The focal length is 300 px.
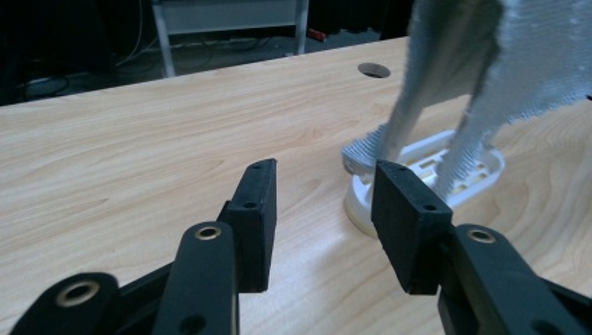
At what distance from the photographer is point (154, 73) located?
162.1cm

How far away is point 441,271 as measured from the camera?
73 mm

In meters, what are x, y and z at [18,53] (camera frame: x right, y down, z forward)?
(-1.283, -0.529, 1.394)

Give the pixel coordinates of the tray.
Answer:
(426, 173)

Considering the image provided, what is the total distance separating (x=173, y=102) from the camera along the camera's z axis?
342 mm

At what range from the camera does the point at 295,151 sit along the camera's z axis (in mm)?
301

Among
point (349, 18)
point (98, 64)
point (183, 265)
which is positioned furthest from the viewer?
point (349, 18)

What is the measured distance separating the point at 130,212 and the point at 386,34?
141.5cm

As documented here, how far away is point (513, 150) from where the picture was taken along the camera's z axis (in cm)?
33.6

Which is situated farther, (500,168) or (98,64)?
(98,64)

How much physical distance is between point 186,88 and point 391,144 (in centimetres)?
27.5

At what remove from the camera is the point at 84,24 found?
118.1 cm

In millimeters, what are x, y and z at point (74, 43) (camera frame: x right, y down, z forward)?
(-931, -521, 1262)

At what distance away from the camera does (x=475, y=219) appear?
0.846ft

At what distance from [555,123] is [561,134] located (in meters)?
0.03

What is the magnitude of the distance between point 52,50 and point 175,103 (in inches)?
56.65

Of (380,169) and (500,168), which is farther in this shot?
(500,168)

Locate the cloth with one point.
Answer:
(489, 77)

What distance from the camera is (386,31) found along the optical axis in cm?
136.6
